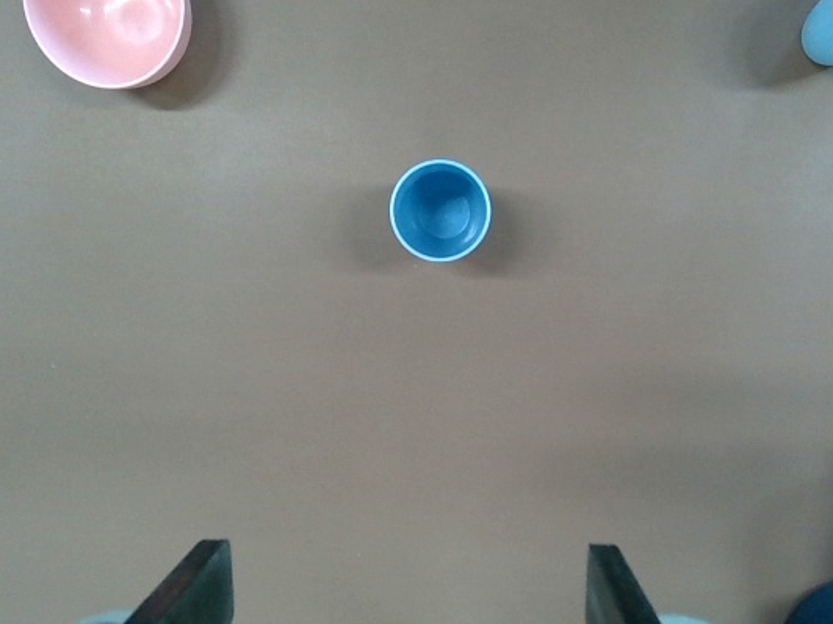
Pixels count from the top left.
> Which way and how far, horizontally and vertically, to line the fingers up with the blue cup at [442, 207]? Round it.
About 0 cm to the right and 14 cm up.
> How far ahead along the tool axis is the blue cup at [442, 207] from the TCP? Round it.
43 cm forward.
